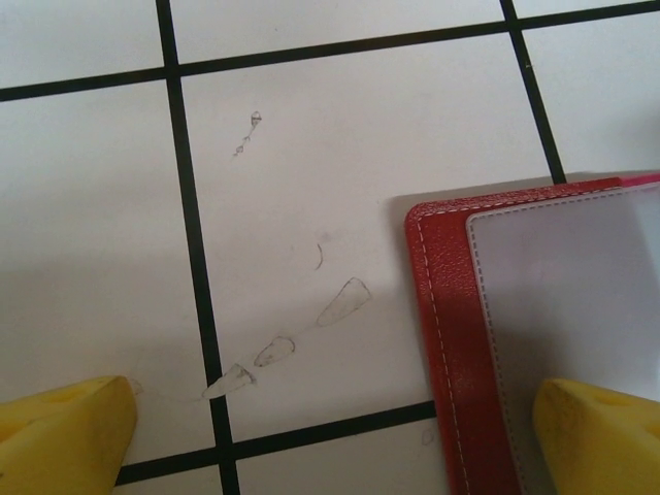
Prompt: How far does the camera sit from the spot at [41, 185]?
Response: 10.4 centimetres

Prompt: Give me the depth of the spot at [20, 255].
Response: 10.1 centimetres

Prompt: Measure how far the spot at [541, 83] and the spot at [41, 185] are from each other.
Response: 14.0 centimetres

Prompt: If I'm looking through this camera, how far away is the spot at [171, 68]?
Response: 11.2 centimetres

Prompt: In terms of distance from the camera, by what margin does the spot at [541, 83] exceed the spot at [270, 479]?
Response: 2.2 centimetres

Prompt: Along the viewing direction, how far away is the spot at [647, 205]?
Response: 10.4 centimetres

Prompt: Range to the spot at [164, 34]?
Response: 11.4 centimetres

Prompt: I'm wondering how far the spot at [164, 34] is from the spot at [171, 68].
Response: 1.1 centimetres

